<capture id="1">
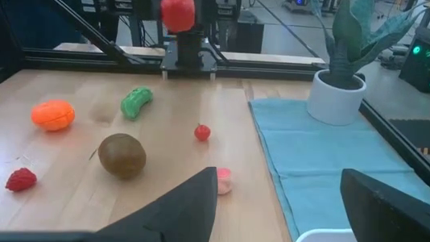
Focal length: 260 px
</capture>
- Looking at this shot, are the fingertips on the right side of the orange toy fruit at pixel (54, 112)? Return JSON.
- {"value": true}
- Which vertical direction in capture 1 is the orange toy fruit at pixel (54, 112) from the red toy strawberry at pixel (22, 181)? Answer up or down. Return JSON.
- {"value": "up"}
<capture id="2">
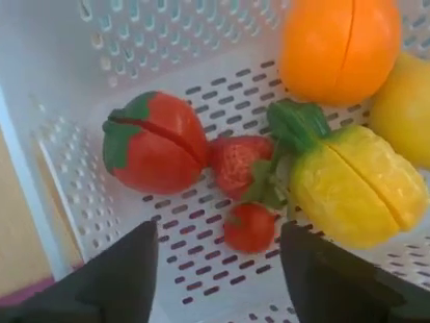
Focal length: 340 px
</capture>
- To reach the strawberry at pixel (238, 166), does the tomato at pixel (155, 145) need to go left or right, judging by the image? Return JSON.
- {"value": "right"}
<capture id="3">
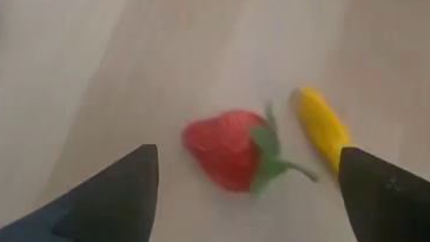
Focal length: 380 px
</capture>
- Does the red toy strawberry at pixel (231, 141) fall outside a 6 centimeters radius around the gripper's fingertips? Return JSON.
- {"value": false}
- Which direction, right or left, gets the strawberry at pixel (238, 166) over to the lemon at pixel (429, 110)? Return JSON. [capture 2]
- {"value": "right"}
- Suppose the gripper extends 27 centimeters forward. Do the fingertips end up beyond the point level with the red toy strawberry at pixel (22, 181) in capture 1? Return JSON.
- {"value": true}
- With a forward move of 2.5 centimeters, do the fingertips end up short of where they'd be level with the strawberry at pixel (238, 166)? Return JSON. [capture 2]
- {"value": true}
